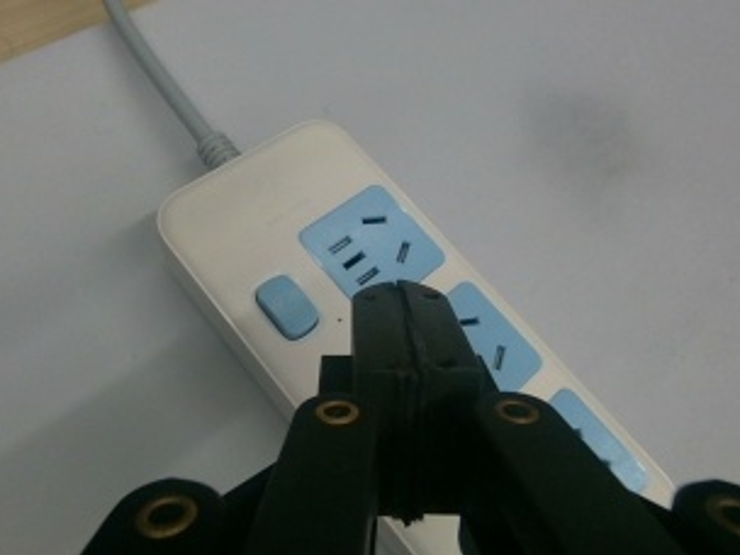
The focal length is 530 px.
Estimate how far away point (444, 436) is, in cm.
7.8
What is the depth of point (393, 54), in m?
0.230
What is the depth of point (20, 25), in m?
0.226
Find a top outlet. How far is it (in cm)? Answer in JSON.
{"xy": [366, 247], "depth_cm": 15.9}
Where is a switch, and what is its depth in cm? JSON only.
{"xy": [283, 303], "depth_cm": 14.7}
